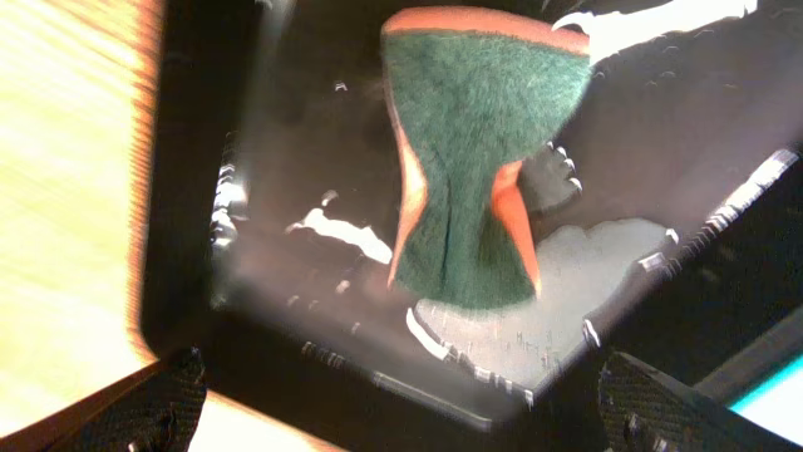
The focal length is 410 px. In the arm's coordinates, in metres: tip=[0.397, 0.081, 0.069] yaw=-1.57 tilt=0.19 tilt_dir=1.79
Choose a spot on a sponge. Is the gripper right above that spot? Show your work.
Sponge: pixel (489, 74)
Where the gripper would land: (428, 262)
Gap right in the picture ≈ 0.014 m
Gap up in the picture ≈ 0.061 m
Picture right, in the arm's axes = (cos(yaw), sin(yaw)) = (cos(-1.57), sin(-1.57)) = (0.001, -1.000)
Picture up, in the arm's axes = (-sin(yaw), cos(yaw)) = (1.000, 0.001)
Move = gap right · picture right + gap up · picture up = 0.014 · (0.001, -1.000) + 0.061 · (1.000, 0.001) = (0.061, -0.014) m
New position = tip + move = (0.397, 0.081) + (0.061, -0.014) = (0.458, 0.067) m
Distance to move = √(0.061² + (-0.014)²) = 0.063 m
Lined up (within 0.02 m)? 0.063 ≥ 0.02, so no
